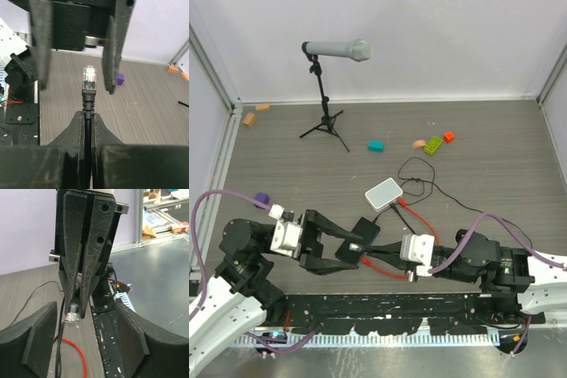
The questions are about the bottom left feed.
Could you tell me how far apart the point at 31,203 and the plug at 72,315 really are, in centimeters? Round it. 66
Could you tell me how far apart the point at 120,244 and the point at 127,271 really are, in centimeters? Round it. 21
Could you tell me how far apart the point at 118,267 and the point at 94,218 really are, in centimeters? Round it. 57
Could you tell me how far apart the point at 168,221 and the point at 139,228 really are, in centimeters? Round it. 32
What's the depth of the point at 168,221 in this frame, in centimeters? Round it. 103
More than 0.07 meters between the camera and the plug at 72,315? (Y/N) Y
